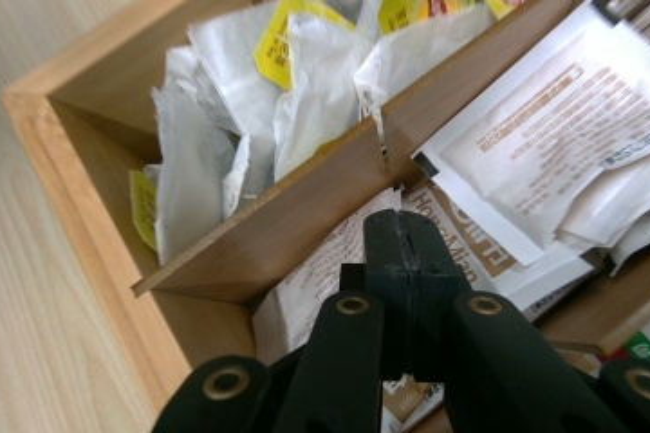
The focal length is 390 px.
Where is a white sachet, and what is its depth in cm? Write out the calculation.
Position in the image: (316, 112)
Edge pixels: (283, 95), (356, 106)
Size in the image = √((356 − 283)² + (106 − 95)²) = 74 px
Real size ≈ 2.3 cm
Depth = focal length × real size / size in the image = 390 × 2.3 / 74 = 12.1 cm
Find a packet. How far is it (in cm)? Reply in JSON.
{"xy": [593, 103], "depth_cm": 10.8}
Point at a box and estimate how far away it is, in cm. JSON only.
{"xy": [80, 103], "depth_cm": 12.0}
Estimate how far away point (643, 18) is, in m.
0.12
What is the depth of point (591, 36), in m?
0.11
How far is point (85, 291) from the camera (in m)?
0.17
